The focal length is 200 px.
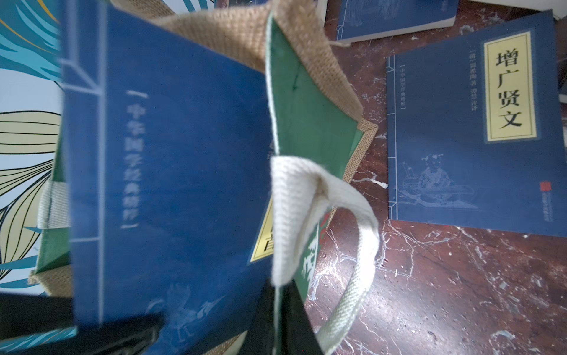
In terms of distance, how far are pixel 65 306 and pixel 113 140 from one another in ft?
0.289

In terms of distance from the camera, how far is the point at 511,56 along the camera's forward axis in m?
0.187

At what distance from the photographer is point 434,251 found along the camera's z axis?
0.727 ft

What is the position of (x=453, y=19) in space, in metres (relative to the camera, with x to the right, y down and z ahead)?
(0.188, -0.155, 0.213)

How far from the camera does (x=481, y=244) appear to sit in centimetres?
20.3

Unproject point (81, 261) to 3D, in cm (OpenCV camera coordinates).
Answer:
(-7.4, 3.0, 7.5)

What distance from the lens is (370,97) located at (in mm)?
261

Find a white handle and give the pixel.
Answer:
(368, 246)

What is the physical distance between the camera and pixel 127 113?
6.3 centimetres

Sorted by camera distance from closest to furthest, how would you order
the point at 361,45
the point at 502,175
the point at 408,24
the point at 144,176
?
the point at 144,176
the point at 502,175
the point at 408,24
the point at 361,45

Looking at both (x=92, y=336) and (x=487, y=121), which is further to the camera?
(x=487, y=121)

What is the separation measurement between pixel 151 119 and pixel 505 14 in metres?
0.329

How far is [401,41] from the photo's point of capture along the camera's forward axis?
0.805 ft

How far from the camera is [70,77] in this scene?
0.173 ft

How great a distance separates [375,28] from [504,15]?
0.390 feet

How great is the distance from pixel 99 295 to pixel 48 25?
1.427 feet

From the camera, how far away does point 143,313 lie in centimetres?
10.1

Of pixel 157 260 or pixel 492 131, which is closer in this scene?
pixel 157 260
